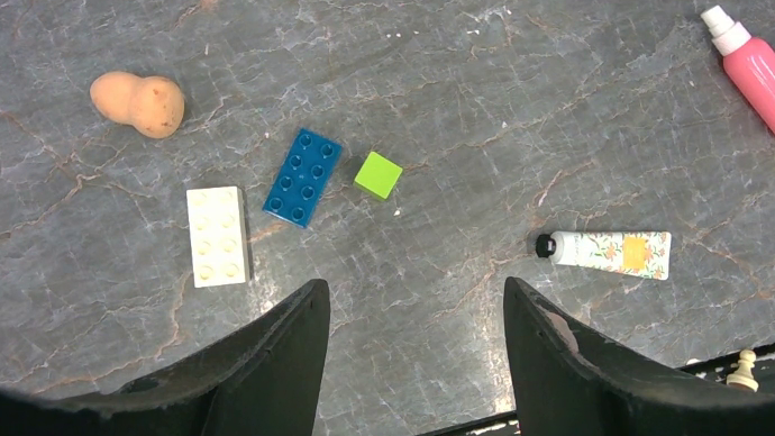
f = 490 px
Prompt: When a scanner sweeps this picture from top to bottom, does it reach the cream tube later than the green brick at pixel 379,174?
(a) yes (b) no
Response: a

Prompt: If you walked around to the far side and faced the camera, would the green brick at pixel 379,174 be on your right or left relative to the cream tube?
(a) right (b) left
Response: a

Prompt: With y pointing up, when moving the mouse from the green brick at pixel 379,174 to the cream tube, is the vertical offset positive or negative?
(a) negative (b) positive
Response: a

Prompt: If the green brick at pixel 379,174 were pushed directly away from the cream tube, would it move to the right or left in the image?
(a) right (b) left
Response: b

